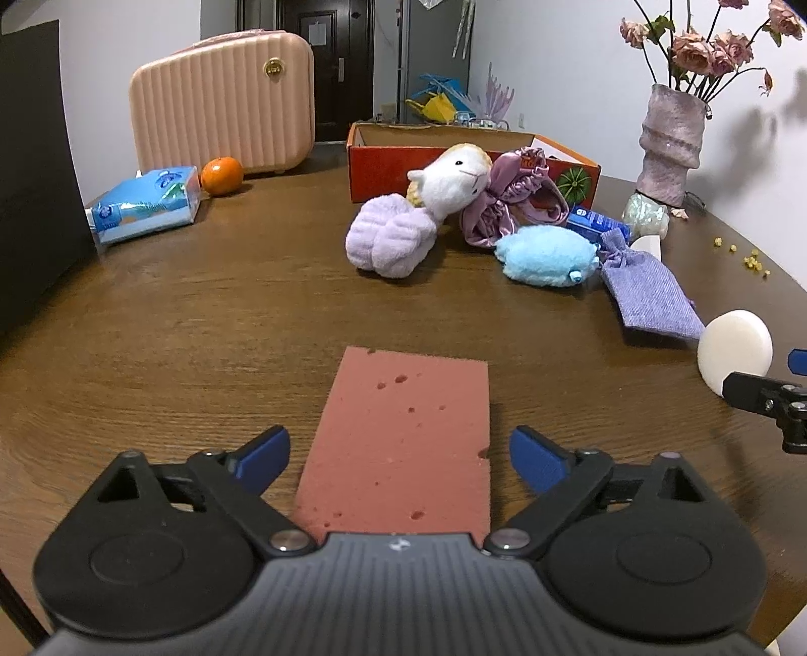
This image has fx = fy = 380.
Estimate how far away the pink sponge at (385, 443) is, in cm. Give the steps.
Physical span ≈ 7.0 cm
Opposite edges: (312, 442), (489, 445)
Span in the image = √((489 − 312)² + (445 − 442)²) = 177 px
Distance from the camera = focal length × physical span / span in the image = 380 × 7.0 / 177 = 15.0 cm
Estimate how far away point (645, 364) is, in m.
0.229
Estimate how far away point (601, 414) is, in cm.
19.6
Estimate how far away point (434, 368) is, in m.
0.176
